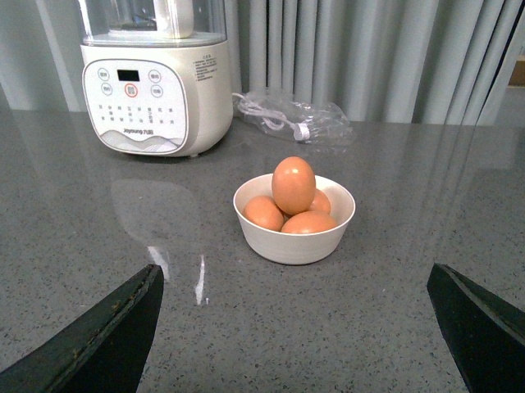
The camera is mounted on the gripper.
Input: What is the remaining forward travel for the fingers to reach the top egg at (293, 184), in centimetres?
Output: 19.2 cm
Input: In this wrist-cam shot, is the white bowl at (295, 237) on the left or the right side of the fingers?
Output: right
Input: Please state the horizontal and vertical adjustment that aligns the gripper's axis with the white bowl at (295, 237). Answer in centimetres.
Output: right by 1.9 cm; down by 9.5 cm
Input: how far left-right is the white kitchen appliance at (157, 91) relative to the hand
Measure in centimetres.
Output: left by 15.1 cm
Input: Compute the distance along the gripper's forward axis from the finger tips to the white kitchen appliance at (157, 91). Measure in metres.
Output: 0.373 m
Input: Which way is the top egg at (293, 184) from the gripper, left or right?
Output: right
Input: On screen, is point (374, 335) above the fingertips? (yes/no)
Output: no
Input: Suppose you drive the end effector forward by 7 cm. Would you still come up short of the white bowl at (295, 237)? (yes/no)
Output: yes
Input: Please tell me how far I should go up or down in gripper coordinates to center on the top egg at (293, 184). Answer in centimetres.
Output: down by 6.8 cm
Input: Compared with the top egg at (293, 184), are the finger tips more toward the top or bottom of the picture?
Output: bottom
